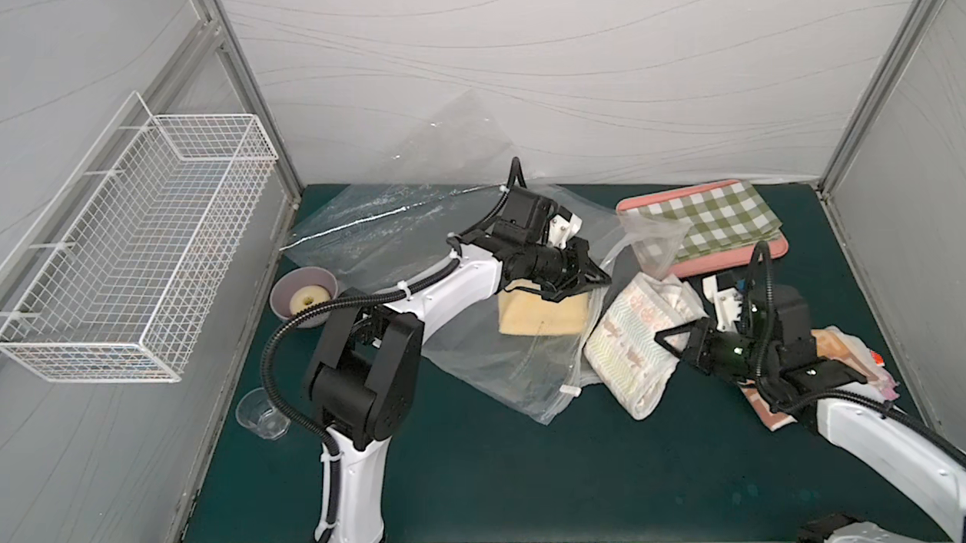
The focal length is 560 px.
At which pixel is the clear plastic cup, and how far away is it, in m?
(254, 412), 0.881 m
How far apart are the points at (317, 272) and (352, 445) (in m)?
0.539
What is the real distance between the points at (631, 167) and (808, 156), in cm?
38.1
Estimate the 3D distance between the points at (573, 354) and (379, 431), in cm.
39.5
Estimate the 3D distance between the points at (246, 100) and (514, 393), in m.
0.742
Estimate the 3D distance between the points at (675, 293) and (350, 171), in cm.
76.4
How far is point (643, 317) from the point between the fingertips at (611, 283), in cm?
7.4
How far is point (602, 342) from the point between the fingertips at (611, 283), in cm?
10.0
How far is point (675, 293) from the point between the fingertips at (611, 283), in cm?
10.1
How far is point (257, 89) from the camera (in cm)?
106.0
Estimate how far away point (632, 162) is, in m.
1.237
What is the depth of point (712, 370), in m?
0.763
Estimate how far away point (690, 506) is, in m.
0.829
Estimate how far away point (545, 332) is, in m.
0.909
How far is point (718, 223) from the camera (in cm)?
117.4
